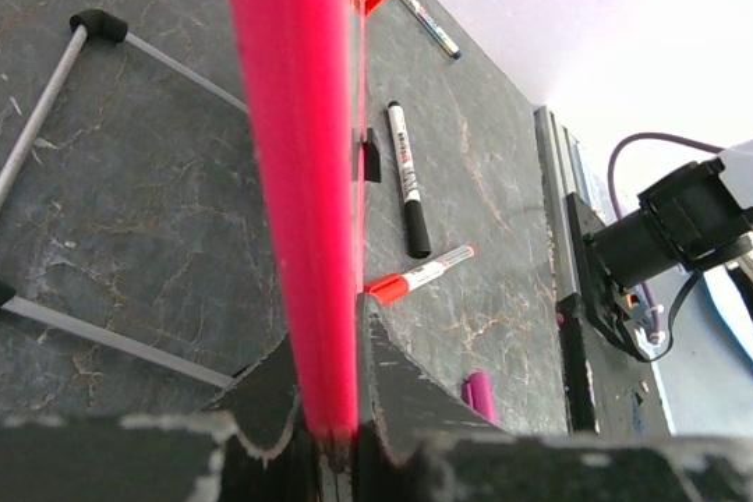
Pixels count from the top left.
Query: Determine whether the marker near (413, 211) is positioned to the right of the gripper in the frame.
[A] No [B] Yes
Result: B
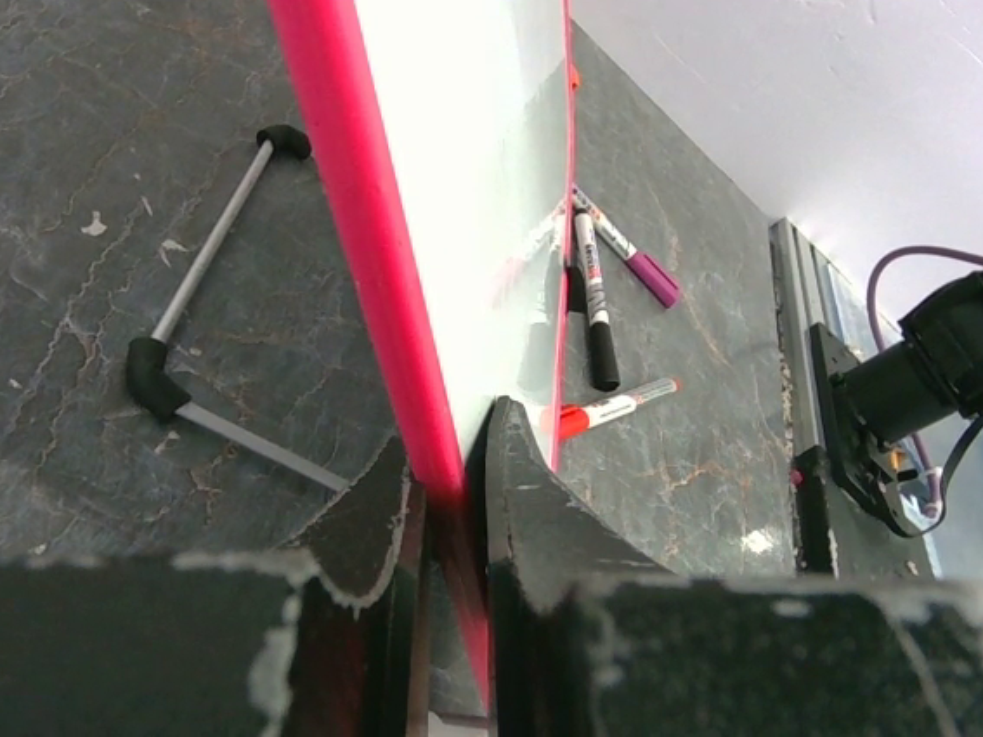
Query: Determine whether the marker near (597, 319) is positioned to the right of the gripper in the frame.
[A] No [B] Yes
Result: B
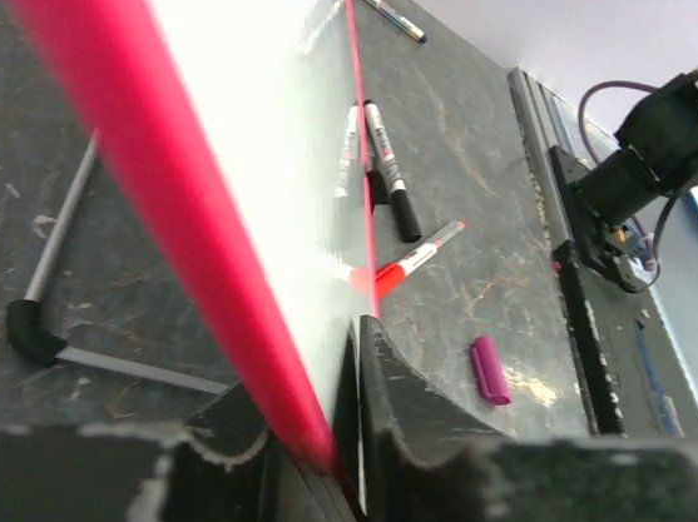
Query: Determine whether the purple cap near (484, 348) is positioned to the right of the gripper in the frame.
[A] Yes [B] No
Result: A
